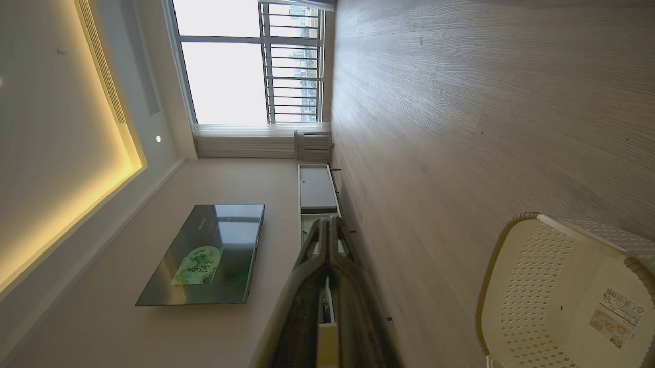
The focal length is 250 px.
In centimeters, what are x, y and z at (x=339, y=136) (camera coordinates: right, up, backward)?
(15.5, 56.5, -304.8)

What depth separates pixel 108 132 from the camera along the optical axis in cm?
282.7

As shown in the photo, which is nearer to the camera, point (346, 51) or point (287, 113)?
point (346, 51)

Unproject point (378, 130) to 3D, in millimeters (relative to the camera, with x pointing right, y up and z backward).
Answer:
(321, 330, -1554)

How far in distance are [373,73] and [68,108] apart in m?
2.95

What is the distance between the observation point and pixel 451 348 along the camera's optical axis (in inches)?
33.75

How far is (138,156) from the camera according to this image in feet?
9.99

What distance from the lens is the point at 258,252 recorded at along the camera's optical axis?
2.23 meters

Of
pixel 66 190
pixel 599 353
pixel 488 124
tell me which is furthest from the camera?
pixel 66 190

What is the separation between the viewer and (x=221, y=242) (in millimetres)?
2213

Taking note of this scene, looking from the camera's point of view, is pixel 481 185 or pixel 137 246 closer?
pixel 481 185

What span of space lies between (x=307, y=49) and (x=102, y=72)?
251.9cm

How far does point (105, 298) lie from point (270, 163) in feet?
7.88

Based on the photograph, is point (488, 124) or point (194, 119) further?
point (194, 119)

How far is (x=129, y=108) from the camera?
10.067 feet

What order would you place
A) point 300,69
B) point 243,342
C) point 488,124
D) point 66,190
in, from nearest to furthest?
point 488,124
point 243,342
point 66,190
point 300,69

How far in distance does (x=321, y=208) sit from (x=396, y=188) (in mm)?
911

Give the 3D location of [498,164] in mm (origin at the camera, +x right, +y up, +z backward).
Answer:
(425, 48, -622)

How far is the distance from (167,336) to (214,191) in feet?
5.89

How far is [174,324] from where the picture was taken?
1.65 metres

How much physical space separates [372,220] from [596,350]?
4.513 feet

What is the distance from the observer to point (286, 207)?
279.3cm

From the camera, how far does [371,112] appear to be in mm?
1707
